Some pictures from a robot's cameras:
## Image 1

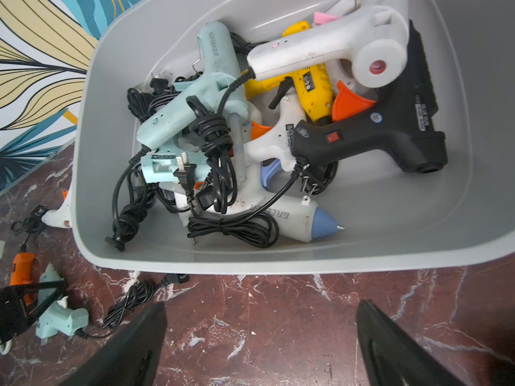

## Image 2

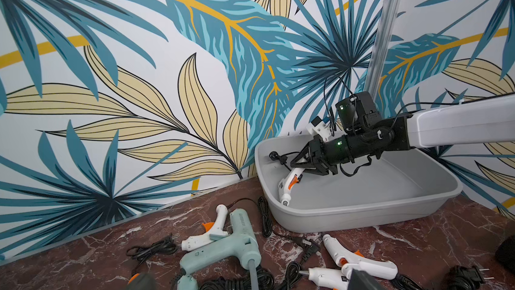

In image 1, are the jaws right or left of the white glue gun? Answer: left
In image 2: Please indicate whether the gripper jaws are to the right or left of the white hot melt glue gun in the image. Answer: left
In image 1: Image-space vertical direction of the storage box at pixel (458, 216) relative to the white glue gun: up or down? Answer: down
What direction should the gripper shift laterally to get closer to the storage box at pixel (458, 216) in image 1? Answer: right
